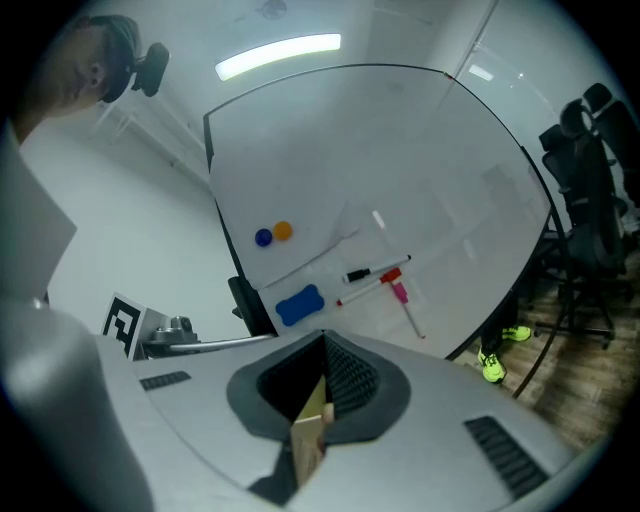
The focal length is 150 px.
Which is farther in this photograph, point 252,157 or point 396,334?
point 252,157

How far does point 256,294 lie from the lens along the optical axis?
23.4 centimetres

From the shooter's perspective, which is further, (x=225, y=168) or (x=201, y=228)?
(x=201, y=228)

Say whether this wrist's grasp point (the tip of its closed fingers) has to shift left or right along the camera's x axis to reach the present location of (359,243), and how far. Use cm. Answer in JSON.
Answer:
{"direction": "right", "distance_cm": 6.6}

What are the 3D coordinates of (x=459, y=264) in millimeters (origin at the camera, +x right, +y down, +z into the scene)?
(254, 17, 224)

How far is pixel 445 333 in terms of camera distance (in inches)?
8.27

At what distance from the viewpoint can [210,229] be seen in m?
2.124

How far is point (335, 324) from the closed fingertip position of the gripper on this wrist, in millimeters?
130

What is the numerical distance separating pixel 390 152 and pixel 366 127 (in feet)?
0.285

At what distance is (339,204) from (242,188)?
0.613 ft

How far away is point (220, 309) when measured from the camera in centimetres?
162.6

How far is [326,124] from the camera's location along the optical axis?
275mm

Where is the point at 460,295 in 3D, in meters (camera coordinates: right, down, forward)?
(0.254, 0.074, 0.216)

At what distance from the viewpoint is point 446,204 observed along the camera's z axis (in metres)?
0.241

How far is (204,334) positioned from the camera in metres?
1.211

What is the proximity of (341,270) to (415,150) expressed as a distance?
30.8 cm

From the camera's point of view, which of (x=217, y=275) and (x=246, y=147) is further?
(x=217, y=275)

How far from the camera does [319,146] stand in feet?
0.868

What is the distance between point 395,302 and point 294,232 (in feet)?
0.651

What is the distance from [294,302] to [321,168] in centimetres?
23.7

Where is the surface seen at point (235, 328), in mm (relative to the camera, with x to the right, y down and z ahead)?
(-1139, 955, 1703)

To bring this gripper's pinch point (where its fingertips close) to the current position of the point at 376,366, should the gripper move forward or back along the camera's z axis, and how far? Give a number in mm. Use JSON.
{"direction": "back", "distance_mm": 49}

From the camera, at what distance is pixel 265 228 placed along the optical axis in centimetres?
24.5

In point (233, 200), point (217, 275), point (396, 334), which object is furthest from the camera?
point (217, 275)

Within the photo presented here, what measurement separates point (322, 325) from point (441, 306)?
20.9 centimetres

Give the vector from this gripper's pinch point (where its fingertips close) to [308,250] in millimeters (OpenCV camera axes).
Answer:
(-15, -61, 130)

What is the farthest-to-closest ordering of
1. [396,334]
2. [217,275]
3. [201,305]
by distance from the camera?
[217,275], [201,305], [396,334]
